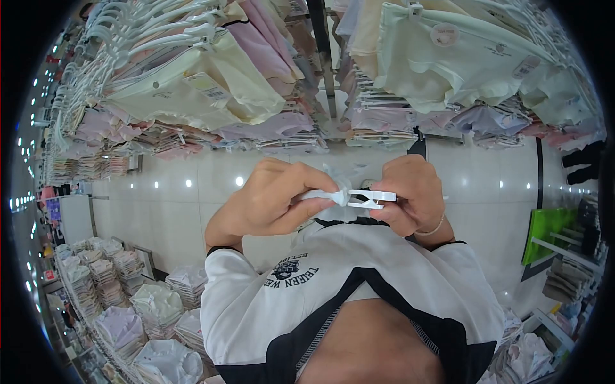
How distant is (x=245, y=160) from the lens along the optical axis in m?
1.503

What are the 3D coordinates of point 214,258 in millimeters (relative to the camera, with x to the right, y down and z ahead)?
(-148, 93, 255)

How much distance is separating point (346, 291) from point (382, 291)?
0.039 meters

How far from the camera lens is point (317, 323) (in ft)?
0.539

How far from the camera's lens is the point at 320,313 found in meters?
0.175

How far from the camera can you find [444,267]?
0.211 meters

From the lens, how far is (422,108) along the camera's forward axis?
28.5 cm

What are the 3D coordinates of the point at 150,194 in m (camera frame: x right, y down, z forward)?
(-1.709, -0.010, 1.516)

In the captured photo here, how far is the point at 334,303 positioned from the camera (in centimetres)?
18.4

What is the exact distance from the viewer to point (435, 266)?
21.7 centimetres

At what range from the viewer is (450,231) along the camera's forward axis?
0.275 meters

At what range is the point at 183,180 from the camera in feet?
4.616

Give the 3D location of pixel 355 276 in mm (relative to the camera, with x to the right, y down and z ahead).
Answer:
(47, 94, 212)
